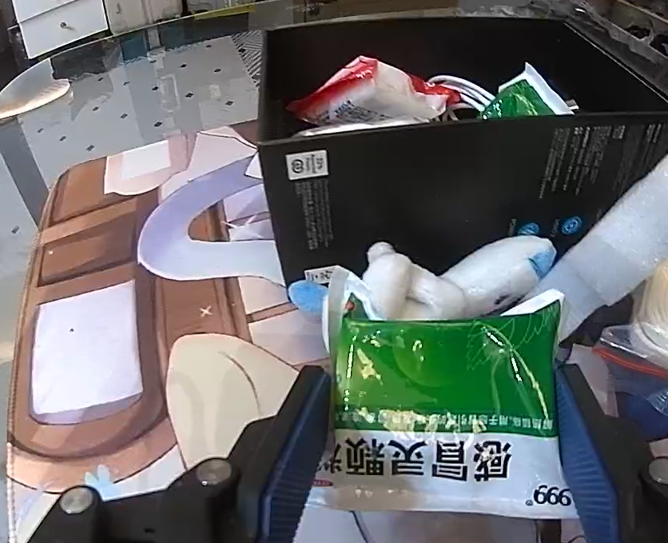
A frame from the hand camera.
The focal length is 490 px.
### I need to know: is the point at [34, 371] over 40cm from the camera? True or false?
False.

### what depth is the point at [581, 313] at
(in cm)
15.2cm.

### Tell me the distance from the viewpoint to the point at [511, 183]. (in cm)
17.2cm.

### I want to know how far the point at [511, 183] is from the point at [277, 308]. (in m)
0.106m.

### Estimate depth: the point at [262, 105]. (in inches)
6.7in.

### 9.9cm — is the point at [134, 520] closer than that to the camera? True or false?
True.

